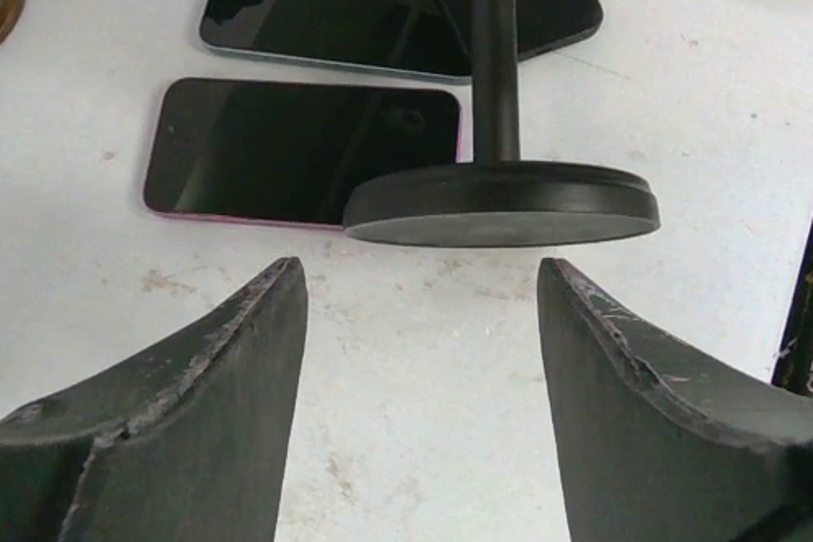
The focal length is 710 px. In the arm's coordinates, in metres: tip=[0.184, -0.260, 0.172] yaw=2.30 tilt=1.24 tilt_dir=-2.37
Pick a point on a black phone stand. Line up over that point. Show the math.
Black phone stand: pixel (500, 201)
Spot straight below the gripper: (459, 363)
Gap right in the picture ≈ 0.019 m
Gap up in the picture ≈ 0.035 m
Picture right, in the arm's axes = (cos(yaw), sin(yaw)) = (cos(2.30), sin(2.30)) = (-0.666, 0.746)
Picture up, in the arm's axes = (-sin(yaw), cos(yaw)) = (-0.746, -0.666)
Move = gap right × picture right + gap up × picture up = 0.019 × (-0.666, 0.746) + 0.035 × (-0.746, -0.666) = (-0.039, -0.009) m
New position = tip + move = (0.184, -0.260) + (-0.039, -0.009) = (0.145, -0.269) m
Length of the move = √((-0.039)² + (-0.009)²) = 0.040 m
Lined up already (within 0.02 m)? 0.040 ≥ 0.02, so no
